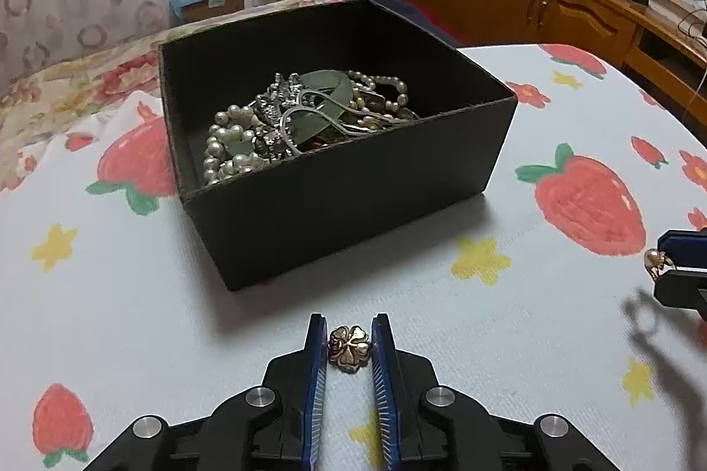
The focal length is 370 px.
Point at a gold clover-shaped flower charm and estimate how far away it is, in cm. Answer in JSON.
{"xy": [348, 347], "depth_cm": 12.4}
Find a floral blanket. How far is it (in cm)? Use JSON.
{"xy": [77, 96], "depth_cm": 77.6}
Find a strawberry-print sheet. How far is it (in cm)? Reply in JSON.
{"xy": [73, 306], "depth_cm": 13.1}
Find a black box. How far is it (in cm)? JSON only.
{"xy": [268, 222], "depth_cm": 11.7}
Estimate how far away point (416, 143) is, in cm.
12.2
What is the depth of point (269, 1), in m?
1.67
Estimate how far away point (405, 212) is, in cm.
15.3
